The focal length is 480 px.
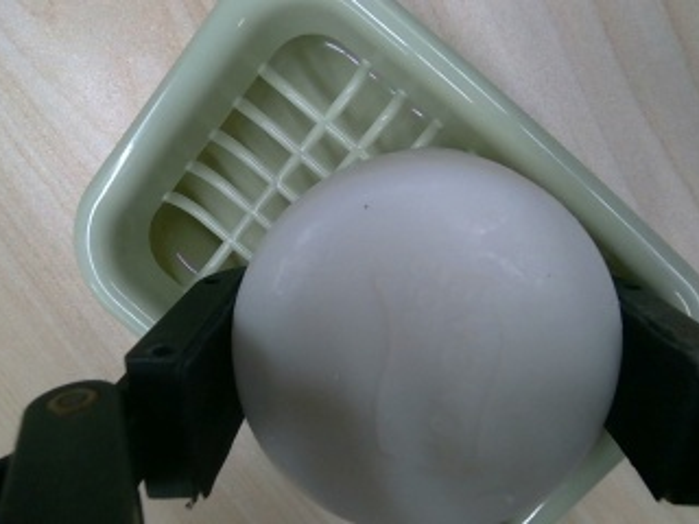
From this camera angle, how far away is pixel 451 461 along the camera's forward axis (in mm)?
70

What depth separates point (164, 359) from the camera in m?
0.07

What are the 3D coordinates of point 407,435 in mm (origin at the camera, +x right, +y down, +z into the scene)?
(9, 26, 70)

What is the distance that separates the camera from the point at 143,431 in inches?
2.70

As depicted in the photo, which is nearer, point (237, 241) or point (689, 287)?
point (689, 287)

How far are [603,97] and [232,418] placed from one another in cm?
11.2

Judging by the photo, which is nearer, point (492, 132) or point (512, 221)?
point (512, 221)

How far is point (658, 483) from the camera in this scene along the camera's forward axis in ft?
0.23

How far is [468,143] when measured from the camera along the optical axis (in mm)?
108

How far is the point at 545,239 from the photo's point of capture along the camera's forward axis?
0.224 feet

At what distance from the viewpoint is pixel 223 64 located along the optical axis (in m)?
0.09

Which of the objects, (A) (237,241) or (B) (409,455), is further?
(A) (237,241)

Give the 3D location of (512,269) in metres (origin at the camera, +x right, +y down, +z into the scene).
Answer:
(0.023, 0.001, 0.066)

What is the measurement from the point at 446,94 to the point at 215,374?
68 millimetres

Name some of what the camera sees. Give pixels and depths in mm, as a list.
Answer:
- pale green slatted soap dish (232, 132): 116 mm
- round white soap bar (427, 337): 68 mm

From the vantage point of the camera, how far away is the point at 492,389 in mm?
68

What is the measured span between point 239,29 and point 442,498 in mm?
88

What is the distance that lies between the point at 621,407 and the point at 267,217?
87mm
